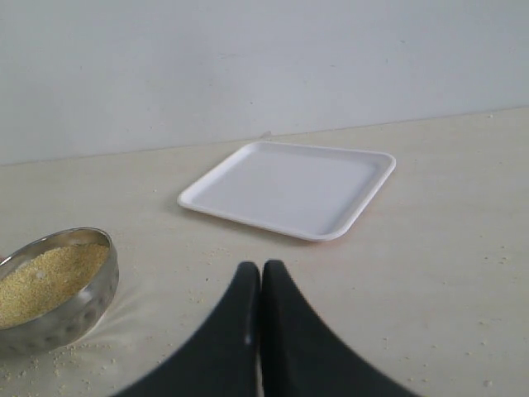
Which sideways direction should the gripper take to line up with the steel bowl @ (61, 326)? Left
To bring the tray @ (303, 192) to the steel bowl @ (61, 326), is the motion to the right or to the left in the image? Left
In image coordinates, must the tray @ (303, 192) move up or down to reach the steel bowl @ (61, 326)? Down
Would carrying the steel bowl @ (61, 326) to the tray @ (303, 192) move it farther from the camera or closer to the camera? Farther
